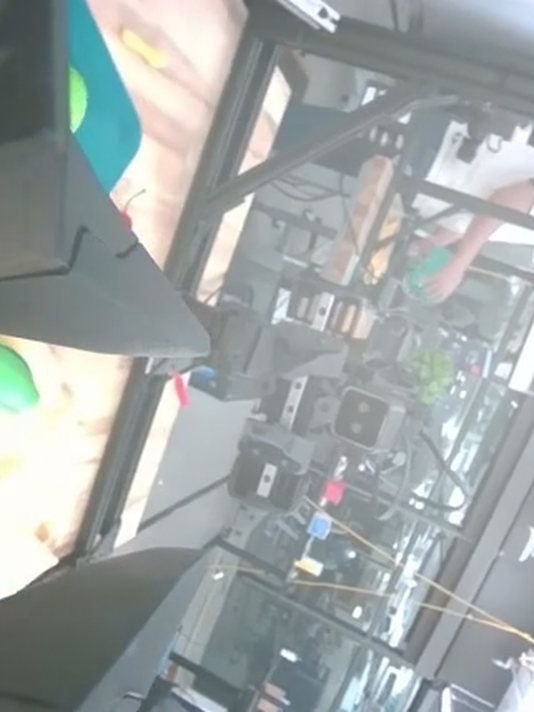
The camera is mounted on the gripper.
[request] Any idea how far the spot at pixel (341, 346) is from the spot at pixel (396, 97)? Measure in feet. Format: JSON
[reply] {"answer_ft": 1.2}
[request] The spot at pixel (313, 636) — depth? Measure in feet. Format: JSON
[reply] {"answer_ft": 14.9}
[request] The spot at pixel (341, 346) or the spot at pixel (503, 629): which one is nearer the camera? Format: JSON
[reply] {"answer": "spot at pixel (341, 346)"}
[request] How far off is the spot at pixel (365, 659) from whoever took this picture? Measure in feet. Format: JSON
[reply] {"answer_ft": 14.5}
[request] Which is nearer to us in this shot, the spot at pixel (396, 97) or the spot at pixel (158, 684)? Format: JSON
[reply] {"answer": "spot at pixel (396, 97)"}
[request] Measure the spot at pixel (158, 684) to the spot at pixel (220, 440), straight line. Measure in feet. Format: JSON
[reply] {"answer_ft": 5.5}
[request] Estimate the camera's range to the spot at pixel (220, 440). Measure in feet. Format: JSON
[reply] {"answer_ft": 12.6}
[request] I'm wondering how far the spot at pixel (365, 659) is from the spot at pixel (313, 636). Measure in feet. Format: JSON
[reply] {"answer_ft": 1.6}
